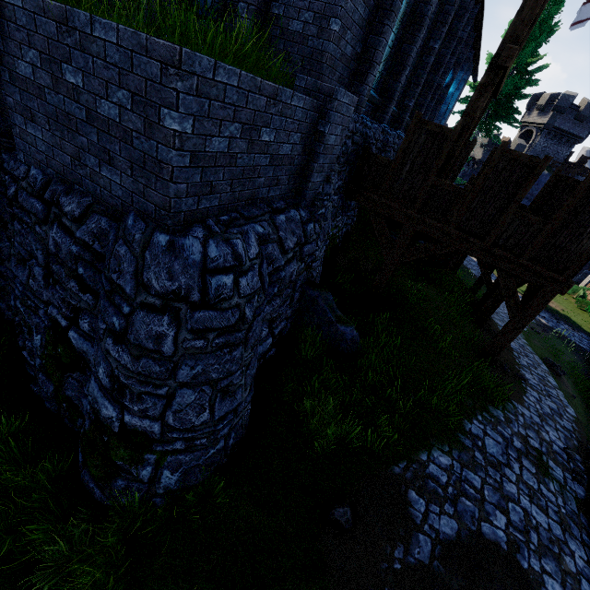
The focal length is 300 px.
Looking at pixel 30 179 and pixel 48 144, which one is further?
pixel 30 179

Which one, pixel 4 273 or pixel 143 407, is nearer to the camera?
pixel 143 407

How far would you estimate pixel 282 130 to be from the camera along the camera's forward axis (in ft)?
15.8

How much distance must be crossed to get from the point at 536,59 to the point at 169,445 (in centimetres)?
3367

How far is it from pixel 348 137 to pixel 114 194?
592cm

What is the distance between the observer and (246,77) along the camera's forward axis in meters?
3.64

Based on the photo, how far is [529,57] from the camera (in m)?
21.7

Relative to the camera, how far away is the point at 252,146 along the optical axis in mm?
4363

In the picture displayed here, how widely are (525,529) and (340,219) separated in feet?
27.3

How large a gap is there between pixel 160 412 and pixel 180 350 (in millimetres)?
1023

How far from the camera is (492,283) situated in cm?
1210

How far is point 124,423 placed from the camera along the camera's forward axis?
4.26 meters

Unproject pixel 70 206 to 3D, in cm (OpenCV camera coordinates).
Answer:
(-334, -132, 439)

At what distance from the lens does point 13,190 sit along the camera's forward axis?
197 inches

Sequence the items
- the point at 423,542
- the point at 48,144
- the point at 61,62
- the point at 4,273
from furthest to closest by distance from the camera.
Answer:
the point at 4,273, the point at 423,542, the point at 48,144, the point at 61,62

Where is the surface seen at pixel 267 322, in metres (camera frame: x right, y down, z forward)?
(-0.56, 0.56, 6.09)

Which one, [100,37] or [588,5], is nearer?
[100,37]

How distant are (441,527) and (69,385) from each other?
22.8ft

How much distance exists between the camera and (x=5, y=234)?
18.5 feet

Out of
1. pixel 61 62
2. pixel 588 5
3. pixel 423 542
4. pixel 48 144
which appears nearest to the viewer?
pixel 61 62

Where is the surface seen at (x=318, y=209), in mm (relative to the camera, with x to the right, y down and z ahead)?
(544, -1973, 6824)

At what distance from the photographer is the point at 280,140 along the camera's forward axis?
4.91 m

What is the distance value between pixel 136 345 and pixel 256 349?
1.91m
